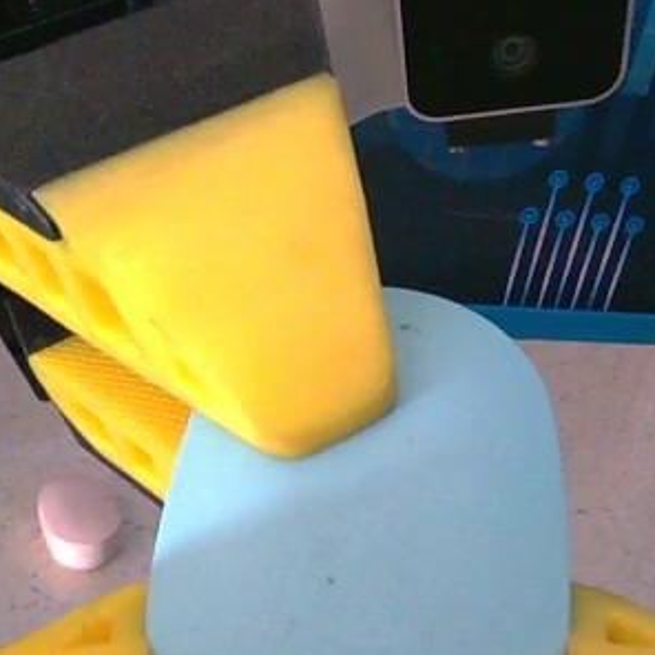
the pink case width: 4.2 centimeters.
